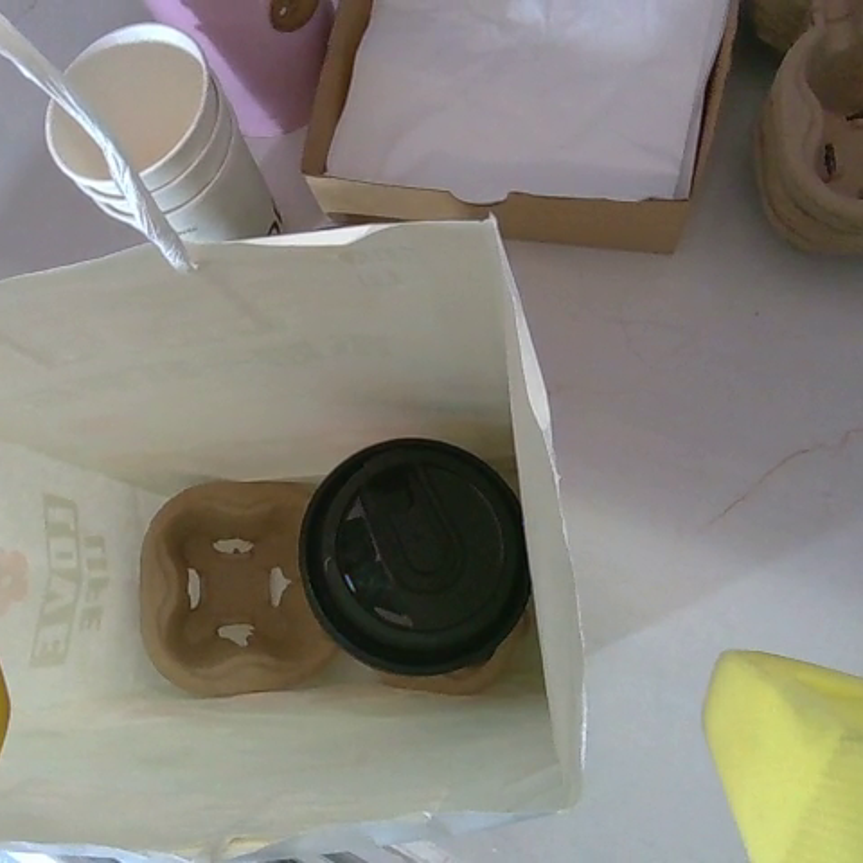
Prompt: How far in front of the tool tip does the coffee cup seen at (412, 554) sit along the gripper's pointing direction, ignoring sideways offset?
(A) 38 centimeters
(B) 14 centimeters
(C) 19 centimeters
(D) 27 centimeters
Response: B

Prompt: How far is the cardboard carrier seen at (223, 585) in front of your fingers, counting only the direction they point?
(A) 25 centimeters
(B) 16 centimeters
Response: A

Prompt: How far does the cardboard carrier seen at (223, 585) sit to either side of the jaws?
(A) left 7 centimeters
(B) right 7 centimeters
Response: A

Prompt: Give the lateral move that would center the gripper on the coffee cup seen at (412, 554).
(A) left 2 centimeters
(B) right 2 centimeters
Response: B

